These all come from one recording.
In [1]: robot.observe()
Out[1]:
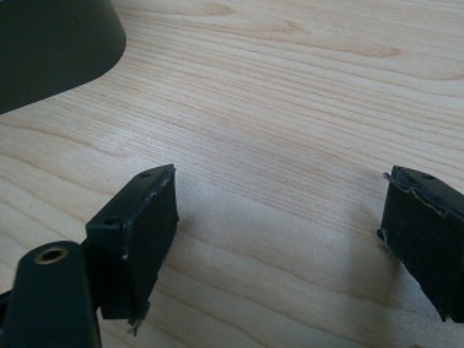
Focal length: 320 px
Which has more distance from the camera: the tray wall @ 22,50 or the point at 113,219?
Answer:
The tray wall @ 22,50
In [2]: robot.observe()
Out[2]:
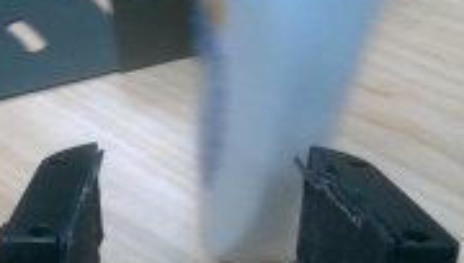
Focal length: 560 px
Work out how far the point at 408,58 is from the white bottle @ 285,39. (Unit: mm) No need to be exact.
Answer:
About 148 millimeters
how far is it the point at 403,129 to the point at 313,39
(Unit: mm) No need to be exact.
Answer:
About 122 millimeters
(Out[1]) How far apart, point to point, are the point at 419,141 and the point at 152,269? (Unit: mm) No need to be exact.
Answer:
About 106 millimeters
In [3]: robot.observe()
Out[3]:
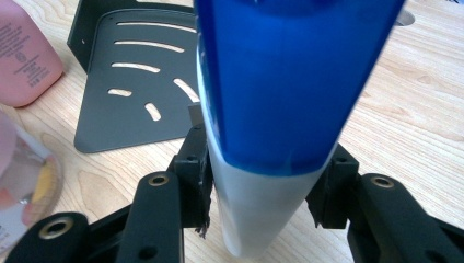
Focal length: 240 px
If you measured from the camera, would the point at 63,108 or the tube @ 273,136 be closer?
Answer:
The tube @ 273,136
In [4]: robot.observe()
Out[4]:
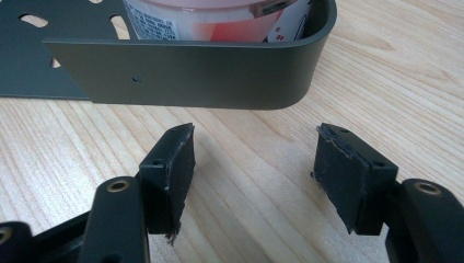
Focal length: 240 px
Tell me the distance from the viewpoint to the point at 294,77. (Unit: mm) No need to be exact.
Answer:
About 106 millimeters
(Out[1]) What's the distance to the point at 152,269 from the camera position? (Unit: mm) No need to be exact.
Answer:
About 76 millimeters
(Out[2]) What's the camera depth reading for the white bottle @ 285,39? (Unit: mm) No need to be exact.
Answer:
About 111 millimeters
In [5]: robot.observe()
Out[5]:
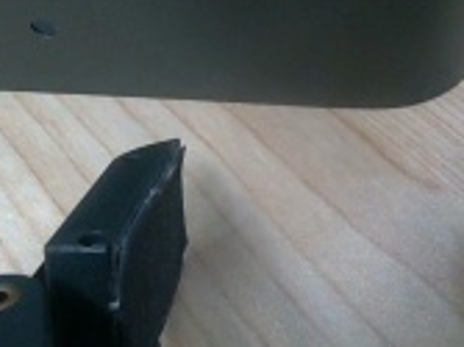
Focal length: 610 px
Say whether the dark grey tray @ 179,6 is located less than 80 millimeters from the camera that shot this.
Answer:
No
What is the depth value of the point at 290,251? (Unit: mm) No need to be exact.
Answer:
About 109 millimeters
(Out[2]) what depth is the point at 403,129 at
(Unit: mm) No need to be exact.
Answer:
About 222 millimeters
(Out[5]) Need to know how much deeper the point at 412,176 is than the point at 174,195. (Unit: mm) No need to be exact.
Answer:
About 27 millimeters
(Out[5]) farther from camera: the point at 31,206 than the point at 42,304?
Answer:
Yes
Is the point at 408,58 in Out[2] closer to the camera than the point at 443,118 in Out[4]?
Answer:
No
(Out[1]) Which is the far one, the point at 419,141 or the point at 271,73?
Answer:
The point at 271,73
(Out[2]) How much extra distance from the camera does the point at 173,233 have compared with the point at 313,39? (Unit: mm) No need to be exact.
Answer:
About 77 millimeters
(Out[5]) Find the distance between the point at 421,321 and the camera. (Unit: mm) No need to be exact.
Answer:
About 101 millimeters
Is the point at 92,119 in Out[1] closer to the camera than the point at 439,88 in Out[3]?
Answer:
Yes
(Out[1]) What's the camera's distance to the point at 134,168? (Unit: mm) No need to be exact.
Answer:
About 118 millimeters
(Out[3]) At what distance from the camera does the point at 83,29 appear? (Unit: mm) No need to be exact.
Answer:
About 256 millimeters
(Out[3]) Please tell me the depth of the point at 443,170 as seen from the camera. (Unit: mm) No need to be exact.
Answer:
About 186 millimeters
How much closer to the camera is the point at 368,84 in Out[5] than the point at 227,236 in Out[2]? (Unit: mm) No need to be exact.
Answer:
50 millimeters
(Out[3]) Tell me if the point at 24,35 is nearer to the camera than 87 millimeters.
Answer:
No
